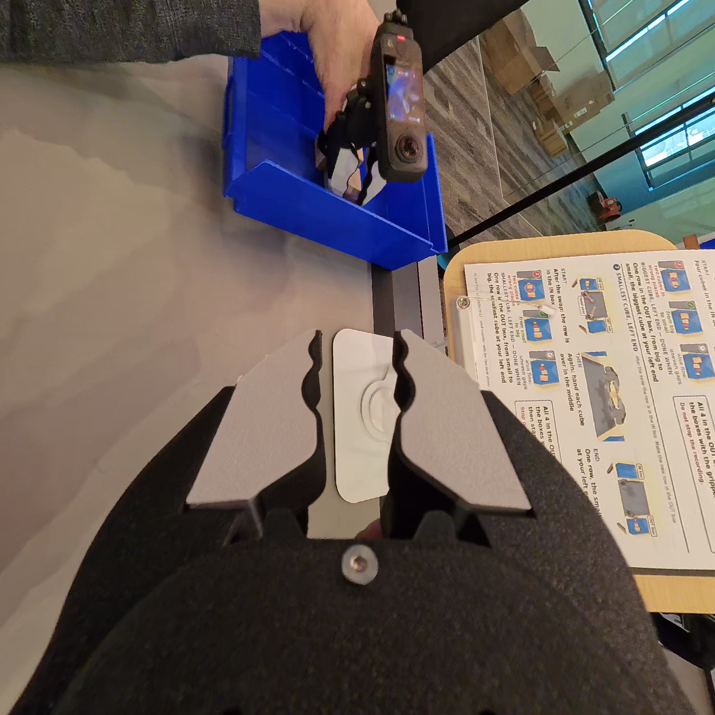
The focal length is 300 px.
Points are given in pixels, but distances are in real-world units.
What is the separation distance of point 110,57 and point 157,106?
60mm

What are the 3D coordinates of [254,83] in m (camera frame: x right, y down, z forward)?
(-0.133, -0.354, 0.388)

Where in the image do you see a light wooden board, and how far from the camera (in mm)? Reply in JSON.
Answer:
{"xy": [542, 247], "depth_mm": 314}

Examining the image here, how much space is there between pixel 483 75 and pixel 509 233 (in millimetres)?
1981

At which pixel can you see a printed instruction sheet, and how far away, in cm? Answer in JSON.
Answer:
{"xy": [599, 387], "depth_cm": 27.9}

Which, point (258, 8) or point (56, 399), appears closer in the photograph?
point (56, 399)

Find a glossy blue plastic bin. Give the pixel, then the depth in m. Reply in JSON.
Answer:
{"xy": [329, 216], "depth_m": 0.355}

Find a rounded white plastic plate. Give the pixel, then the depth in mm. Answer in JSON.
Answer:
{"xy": [359, 387], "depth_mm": 416}

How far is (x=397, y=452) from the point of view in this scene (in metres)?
0.073

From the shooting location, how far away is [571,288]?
301mm

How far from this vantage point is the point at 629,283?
296 mm

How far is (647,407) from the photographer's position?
271 millimetres

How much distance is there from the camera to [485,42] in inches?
138.78

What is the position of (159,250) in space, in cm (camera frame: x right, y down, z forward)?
(-19.4, -10.5, 29.3)

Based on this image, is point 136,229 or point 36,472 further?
point 136,229

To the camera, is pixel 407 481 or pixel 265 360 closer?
pixel 407 481

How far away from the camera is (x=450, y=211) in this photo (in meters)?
2.215

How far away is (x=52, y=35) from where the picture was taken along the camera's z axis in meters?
0.231

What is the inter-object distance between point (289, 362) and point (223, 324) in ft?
0.818

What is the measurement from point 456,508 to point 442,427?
2.1 centimetres

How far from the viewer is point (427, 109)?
7.555 ft
